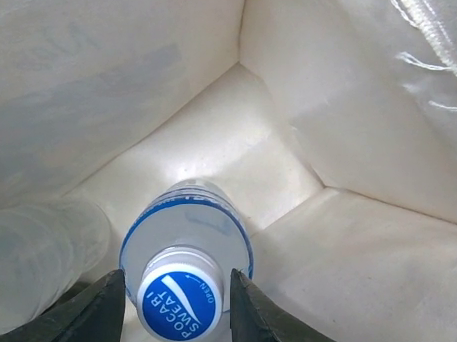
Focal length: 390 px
Which direction, right or left, would a robot push the bag at pixel (62, 93) to get it to the blue Pocari Sweat cap at pixel (179, 295)? right
To get the bag at pixel (62, 93) onto the blue Pocari Sweat cap at pixel (179, 295), is the required image direction down or up? down
If we drive the gripper forward 12 cm, do the fingertips stop short of the point where they'd be even with the bag at pixel (62, 93)? Return a boolean. false
